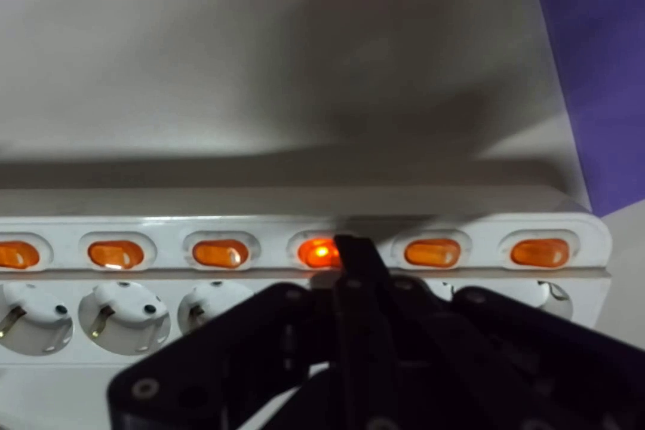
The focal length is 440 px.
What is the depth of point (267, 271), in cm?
17.6
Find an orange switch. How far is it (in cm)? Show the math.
Position in the image: (115, 254)
Endpoints: (88, 254), (144, 254)
Apparent span = 144 - 88 = 56 px
True span ≈ 2.2 cm
Depth = focal length * true span / apparent span = 440 * 2.2 / 56 = 17.3 cm
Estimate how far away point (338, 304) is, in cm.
11.4
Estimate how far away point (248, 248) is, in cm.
17.1
